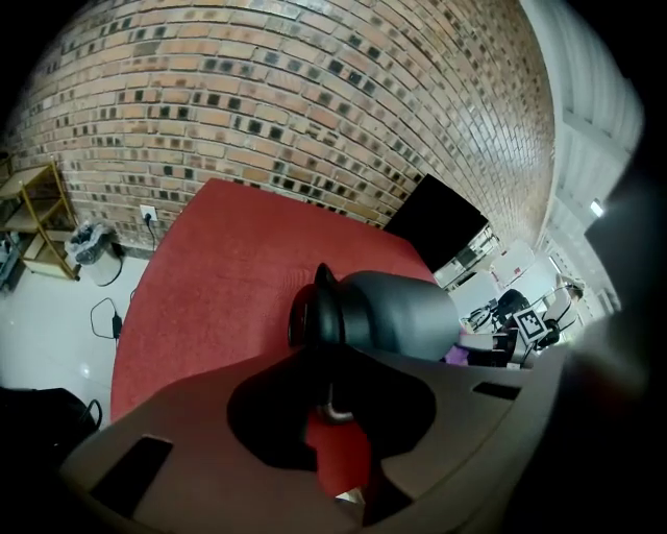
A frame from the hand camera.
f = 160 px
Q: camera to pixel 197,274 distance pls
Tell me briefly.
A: About 0.186 m from the camera.
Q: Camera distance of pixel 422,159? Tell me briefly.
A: 0.627 m, roughly.
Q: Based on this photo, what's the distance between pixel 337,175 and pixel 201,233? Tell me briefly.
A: Approximately 0.590 m.
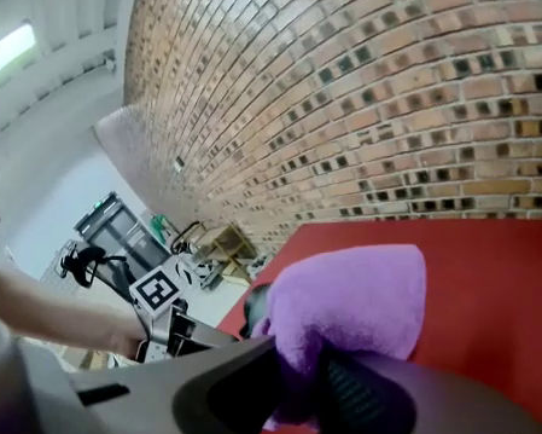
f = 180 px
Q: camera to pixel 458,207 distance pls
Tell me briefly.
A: About 0.444 m from the camera.
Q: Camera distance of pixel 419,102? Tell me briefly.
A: 0.383 m, roughly.
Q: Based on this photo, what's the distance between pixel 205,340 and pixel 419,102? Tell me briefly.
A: Approximately 0.752 m.
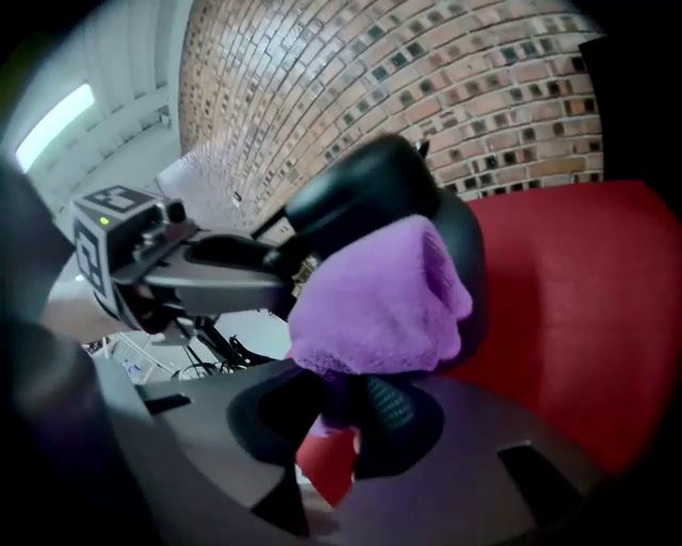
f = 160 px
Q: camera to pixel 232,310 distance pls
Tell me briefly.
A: About 0.095 m from the camera.
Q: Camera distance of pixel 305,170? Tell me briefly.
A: 0.785 m, roughly.
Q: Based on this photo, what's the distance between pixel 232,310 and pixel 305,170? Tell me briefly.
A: Approximately 0.904 m.
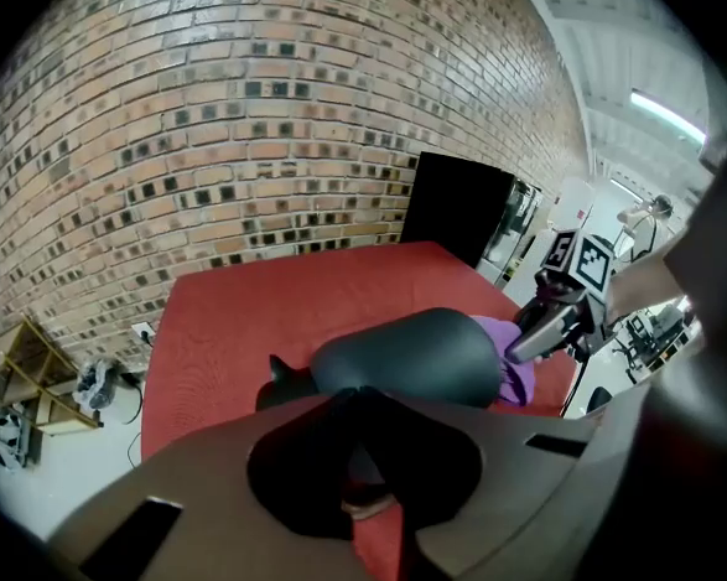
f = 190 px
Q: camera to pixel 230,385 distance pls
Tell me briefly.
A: About 0.204 m from the camera.
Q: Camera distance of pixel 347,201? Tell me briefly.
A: 0.677 m, roughly.
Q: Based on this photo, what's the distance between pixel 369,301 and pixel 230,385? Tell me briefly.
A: Approximately 0.275 m.
